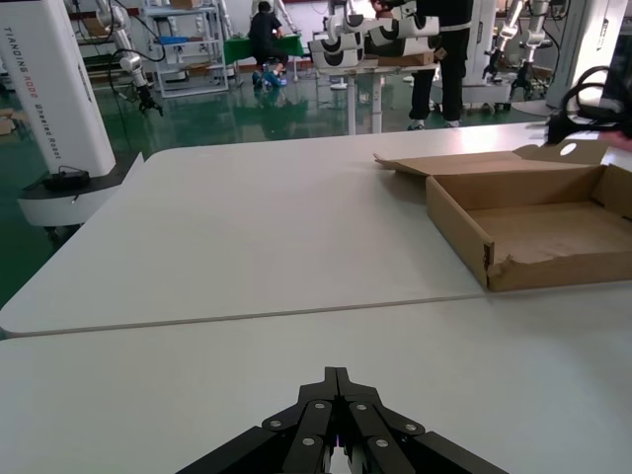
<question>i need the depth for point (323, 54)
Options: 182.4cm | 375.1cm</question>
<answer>182.4cm</answer>
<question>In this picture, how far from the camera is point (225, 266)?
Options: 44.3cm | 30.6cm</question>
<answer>44.3cm</answer>
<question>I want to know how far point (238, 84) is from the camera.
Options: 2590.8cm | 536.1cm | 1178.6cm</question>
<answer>536.1cm</answer>
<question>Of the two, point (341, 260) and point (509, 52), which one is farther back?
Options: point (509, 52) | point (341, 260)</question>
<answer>point (509, 52)</answer>
